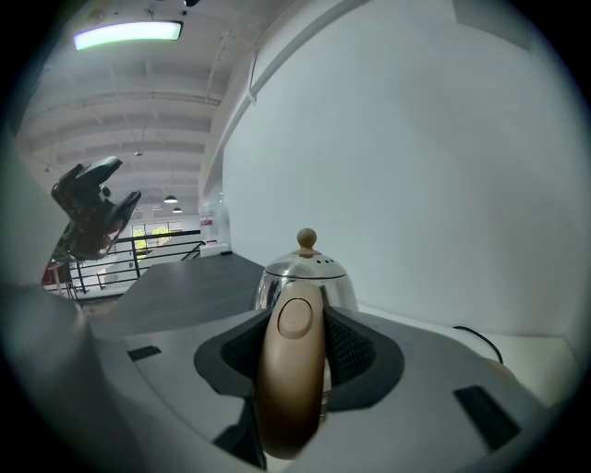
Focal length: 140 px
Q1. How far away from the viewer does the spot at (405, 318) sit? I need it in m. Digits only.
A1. 0.257

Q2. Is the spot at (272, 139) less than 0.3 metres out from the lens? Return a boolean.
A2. false

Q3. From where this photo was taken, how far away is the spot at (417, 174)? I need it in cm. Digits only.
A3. 24.2

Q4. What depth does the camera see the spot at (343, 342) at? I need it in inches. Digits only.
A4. 2.8

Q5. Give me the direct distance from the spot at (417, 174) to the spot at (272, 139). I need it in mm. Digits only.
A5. 718

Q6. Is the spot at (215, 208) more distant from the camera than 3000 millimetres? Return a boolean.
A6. false

